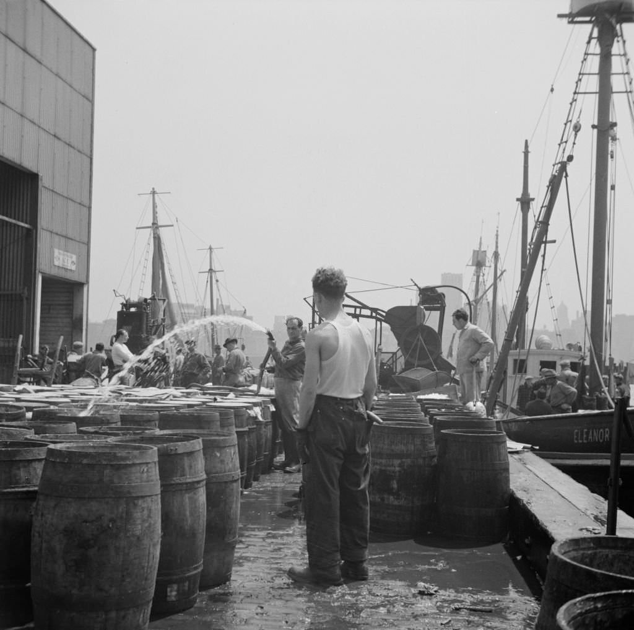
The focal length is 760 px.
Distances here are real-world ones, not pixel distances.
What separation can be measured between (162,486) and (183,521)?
236mm

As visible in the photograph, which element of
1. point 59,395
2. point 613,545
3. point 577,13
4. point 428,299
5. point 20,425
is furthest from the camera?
point 428,299

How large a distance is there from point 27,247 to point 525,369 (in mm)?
16891

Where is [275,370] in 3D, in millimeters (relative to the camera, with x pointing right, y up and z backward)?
(-537, -708, -9734)

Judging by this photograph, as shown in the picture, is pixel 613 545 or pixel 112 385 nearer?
pixel 613 545

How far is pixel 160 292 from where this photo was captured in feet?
191

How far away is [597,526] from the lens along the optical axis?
208 inches

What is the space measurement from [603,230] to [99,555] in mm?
15861

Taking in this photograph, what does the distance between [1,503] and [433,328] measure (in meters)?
19.1

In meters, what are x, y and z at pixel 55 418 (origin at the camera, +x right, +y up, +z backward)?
(-2.08, -0.82, -6.02)

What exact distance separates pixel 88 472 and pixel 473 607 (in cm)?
247

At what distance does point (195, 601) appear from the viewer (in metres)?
4.41

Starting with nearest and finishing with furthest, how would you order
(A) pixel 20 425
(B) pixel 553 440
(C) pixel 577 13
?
1. (A) pixel 20 425
2. (B) pixel 553 440
3. (C) pixel 577 13

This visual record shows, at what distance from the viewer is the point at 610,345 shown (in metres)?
18.2

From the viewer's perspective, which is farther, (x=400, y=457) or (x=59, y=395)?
(x=59, y=395)

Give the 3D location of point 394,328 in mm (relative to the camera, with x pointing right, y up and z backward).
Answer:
(2246, -376, -21891)

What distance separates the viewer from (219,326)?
39312 mm

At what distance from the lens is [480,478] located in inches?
249

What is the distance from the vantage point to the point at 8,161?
24.3 metres

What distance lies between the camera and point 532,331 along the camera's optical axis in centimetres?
1630

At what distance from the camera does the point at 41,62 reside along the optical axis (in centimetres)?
2628

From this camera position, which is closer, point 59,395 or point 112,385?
point 59,395

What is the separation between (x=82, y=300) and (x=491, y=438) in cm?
2507
